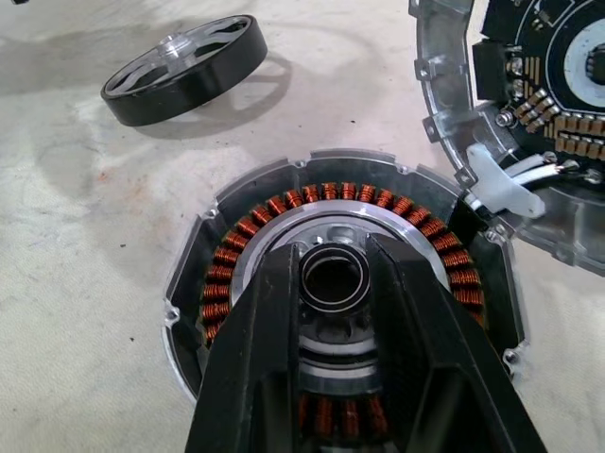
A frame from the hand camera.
1. Am I right that point 151,395 is closer to the camera than point 171,134, or not?
Yep.
2. Let me check the distance from point 468,79 to point 590,219.
About 0.042 m.
3. Need the farther of point 590,219 and point 137,132 from the camera.
Point 137,132.
4. Please compute the straight-line distance between point 171,134 and point 137,132.
About 0.019 m.
